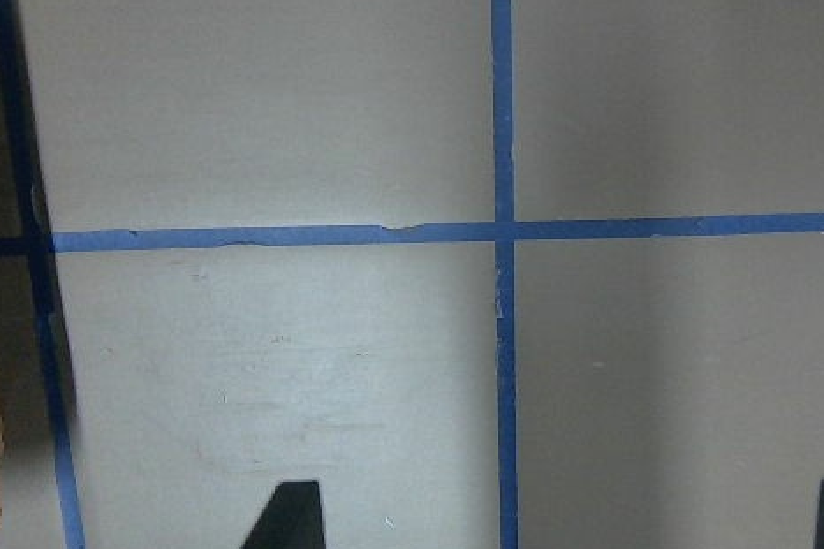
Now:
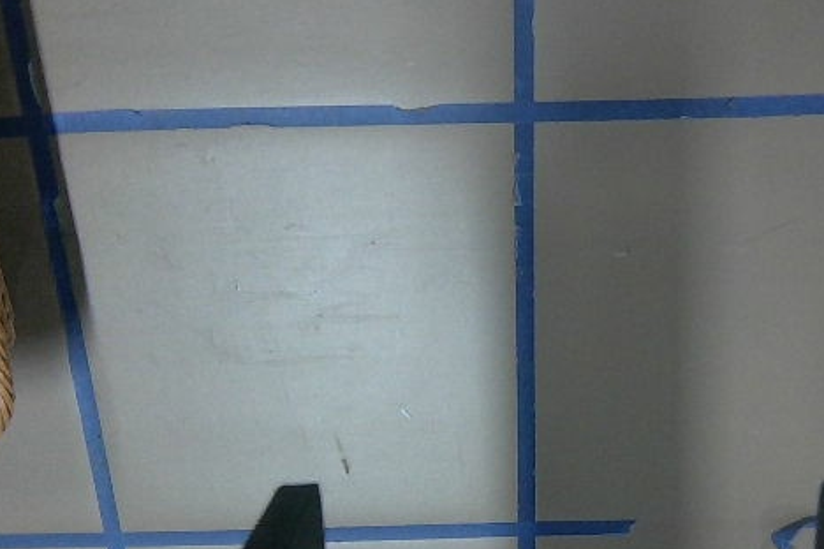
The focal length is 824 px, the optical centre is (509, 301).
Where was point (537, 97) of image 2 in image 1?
[517, 217]
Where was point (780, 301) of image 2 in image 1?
[754, 409]
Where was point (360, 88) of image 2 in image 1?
[348, 210]
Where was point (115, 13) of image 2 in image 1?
[117, 141]
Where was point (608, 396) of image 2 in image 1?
[589, 504]
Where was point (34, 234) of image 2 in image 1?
[27, 349]
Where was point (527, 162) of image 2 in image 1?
[507, 278]
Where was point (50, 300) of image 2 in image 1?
[39, 412]
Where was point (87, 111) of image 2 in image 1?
[85, 232]
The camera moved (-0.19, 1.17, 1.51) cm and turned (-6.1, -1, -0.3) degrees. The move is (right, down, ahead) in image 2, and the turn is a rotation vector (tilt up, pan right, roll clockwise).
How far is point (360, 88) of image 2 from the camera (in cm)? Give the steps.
In image 1: (348, 210)
Lens distortion: small
Without the rotation = (348, 210) rotated by (6.1, 1, 0.3) degrees = (361, 119)
Shift in y = 119 − 88 = 31 px
Pixels from centre = 119 − 301 = -182 px
Depth = (focal length × move down − pixels from centre × move ahead) ÷ shift = (824 × 1.17 − (-182) × 1.51) ÷ 31 = (964.08 − (-274.82)) ÷ 31 = 1238.9 ÷ 31 = 40.0 cm
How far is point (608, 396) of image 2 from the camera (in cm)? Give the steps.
In image 1: (589, 504)
Lens distortion: small
Without the rotation = (589, 504) rotated by (6.1, 1, 0.3) degrees = (601, 414)
Shift in y = 414 − 396 = 18 px
Pixels from centre = 414 − 301 = 113 px
Depth = (focal length × move down − pixels from centre × move ahead) ÷ shift = (824 × 1.17 − 113 × 1.51) ÷ 18 = (964.08 − 170.63) ÷ 18 = 793.45 ÷ 18 = 44.1 cm
